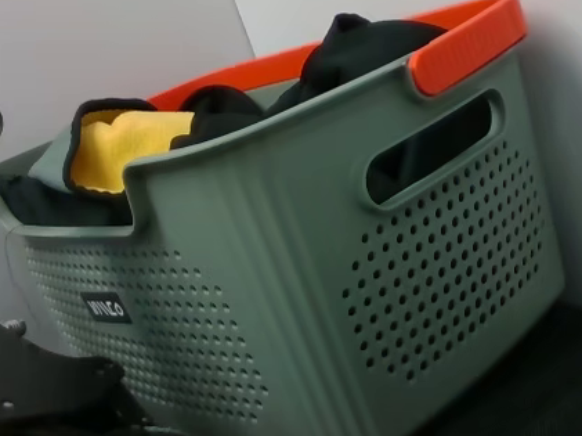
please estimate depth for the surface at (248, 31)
Around 81.9 cm.

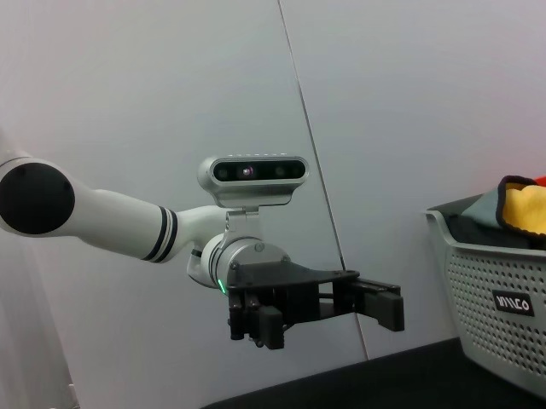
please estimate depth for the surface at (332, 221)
Around 71.4 cm.

